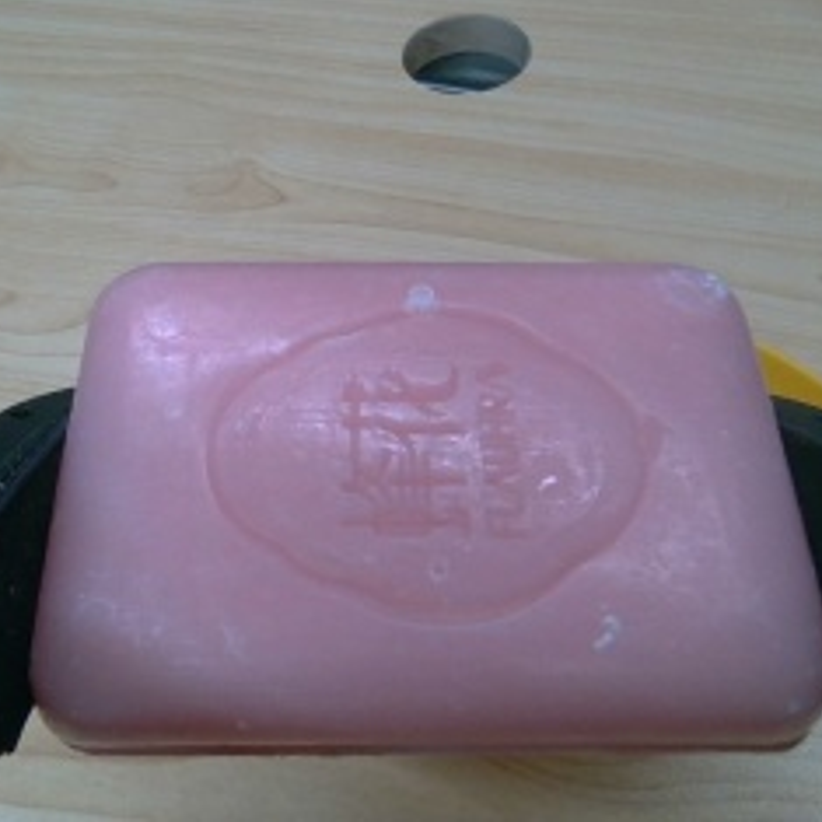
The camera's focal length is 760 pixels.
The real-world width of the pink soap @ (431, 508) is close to 48 mm.
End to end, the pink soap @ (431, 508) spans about 72 mm.
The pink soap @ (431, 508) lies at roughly 71 mm from the camera.
